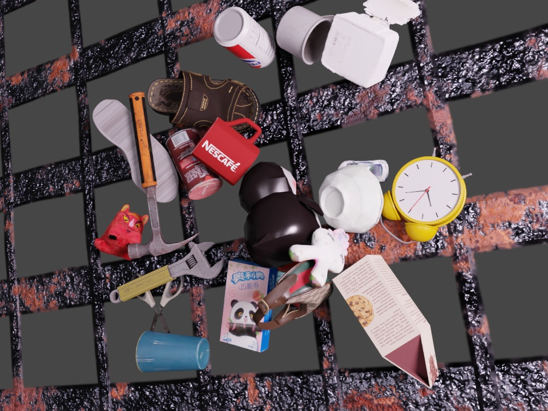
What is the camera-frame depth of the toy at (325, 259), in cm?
81.4
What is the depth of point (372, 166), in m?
0.885
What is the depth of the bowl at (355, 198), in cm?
86.5
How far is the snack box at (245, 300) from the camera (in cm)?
95.3
